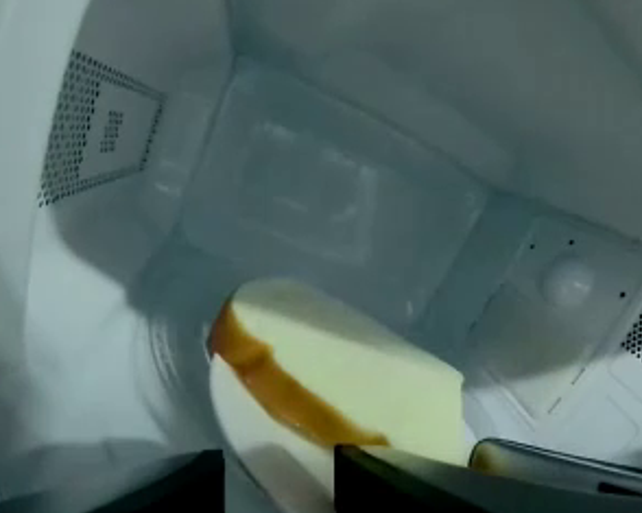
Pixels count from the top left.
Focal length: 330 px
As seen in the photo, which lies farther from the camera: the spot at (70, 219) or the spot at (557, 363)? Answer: The farther one is the spot at (557, 363).
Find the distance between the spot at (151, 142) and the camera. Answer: About 200mm.
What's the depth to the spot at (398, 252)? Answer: Maybe 331mm.
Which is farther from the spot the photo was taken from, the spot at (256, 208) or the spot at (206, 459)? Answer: The spot at (256, 208), by depth.
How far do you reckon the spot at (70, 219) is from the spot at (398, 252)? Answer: Close to 281mm.
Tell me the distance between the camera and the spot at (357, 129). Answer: The camera is 281mm from the spot at (357, 129).
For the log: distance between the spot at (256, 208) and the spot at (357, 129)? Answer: Straight line: 110mm.
